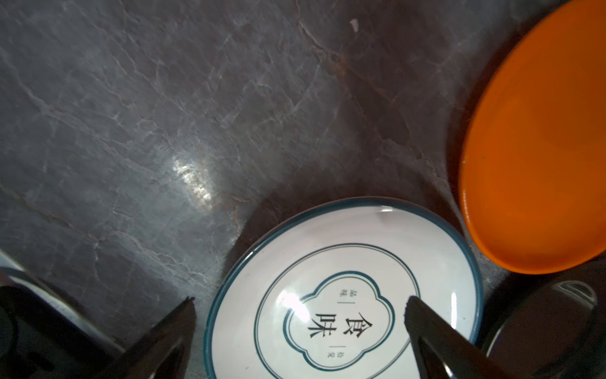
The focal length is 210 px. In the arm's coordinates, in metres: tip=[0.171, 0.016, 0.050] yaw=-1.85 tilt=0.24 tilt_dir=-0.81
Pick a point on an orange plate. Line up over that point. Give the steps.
Orange plate: pixel (533, 177)
Going straight down, the gripper lands at: (292, 265)
Error right in the image ~ 0.154 m
Error up in the image ~ 0.045 m
Image right, in the arm's axes = (cos(yaw), sin(yaw)) = (cos(-1.85), sin(-1.85)) = (-0.276, -0.961)
Image up, in the arm's axes = (-sin(yaw), cos(yaw)) = (0.961, -0.276)
Move = error right * image right + error up * image up = 0.154 * (-0.276, -0.961) + 0.045 * (0.961, -0.276) = (0.001, -0.160) m
New position = tip + move = (0.171, 0.016) + (0.001, -0.160) = (0.172, -0.144) m
Distance to move = sqrt(0.001**2 + (-0.160)**2) = 0.160 m
Already lined up (within 0.02 m)? 0.160 >= 0.02, so no
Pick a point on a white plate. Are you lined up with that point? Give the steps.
White plate: pixel (306, 316)
Going straight down, the gripper lands at: (292, 265)
Error right in the image ~ 0.009 m
Error up in the image ~ -0.038 m
Image right, in the arm's axes = (cos(yaw), sin(yaw)) = (cos(-1.85), sin(-1.85)) = (-0.276, -0.961)
Image up, in the arm's axes = (-sin(yaw), cos(yaw)) = (0.961, -0.276)
Move = error right * image right + error up * image up = 0.009 * (-0.276, -0.961) + (-0.038) * (0.961, -0.276) = (-0.039, 0.002) m
New position = tip + move = (0.171, 0.016) + (-0.039, 0.002) = (0.132, 0.018) m
Distance to move = sqrt((-0.039)**2 + 0.002**2) = 0.039 m
Lined up (within 0.02 m)? 0.039 >= 0.02, so no
